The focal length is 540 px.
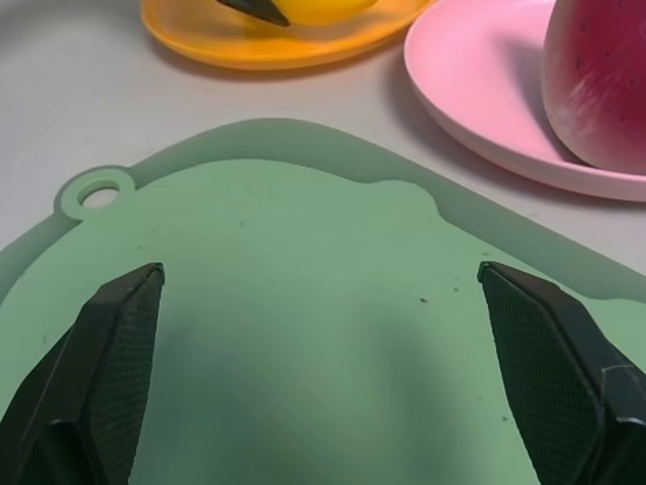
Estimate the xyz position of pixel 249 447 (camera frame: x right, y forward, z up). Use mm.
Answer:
(-23, 163, -63)

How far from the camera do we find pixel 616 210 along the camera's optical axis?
21.9cm

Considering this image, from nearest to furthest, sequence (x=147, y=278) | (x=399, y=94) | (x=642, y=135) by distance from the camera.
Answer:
(x=147, y=278) → (x=642, y=135) → (x=399, y=94)

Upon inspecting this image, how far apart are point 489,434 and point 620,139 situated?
0.442ft

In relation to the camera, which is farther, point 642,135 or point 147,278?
point 642,135

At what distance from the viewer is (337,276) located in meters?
0.21

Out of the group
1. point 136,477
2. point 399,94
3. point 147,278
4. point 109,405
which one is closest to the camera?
point 109,405

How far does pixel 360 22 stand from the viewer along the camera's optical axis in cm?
34.1

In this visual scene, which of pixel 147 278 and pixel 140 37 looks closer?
pixel 147 278

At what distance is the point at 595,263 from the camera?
0.20 m

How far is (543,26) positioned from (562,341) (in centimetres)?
27.7

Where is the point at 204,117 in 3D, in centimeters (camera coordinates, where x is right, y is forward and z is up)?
(-6.5, 29.3, 6.9)

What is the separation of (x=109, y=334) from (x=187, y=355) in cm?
9.8

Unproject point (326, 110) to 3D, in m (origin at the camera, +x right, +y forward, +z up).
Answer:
(0.001, 0.287, 0.069)

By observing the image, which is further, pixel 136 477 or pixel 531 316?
pixel 136 477

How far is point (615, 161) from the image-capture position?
0.750ft

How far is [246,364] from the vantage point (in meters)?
0.18

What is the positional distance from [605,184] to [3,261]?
246 millimetres

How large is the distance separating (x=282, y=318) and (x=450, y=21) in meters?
0.21

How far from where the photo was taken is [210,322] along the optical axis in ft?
0.64

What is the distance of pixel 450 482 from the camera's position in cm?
15.3

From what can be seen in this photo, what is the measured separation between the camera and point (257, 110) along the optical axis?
0.29 m

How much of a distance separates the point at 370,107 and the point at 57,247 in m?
0.17
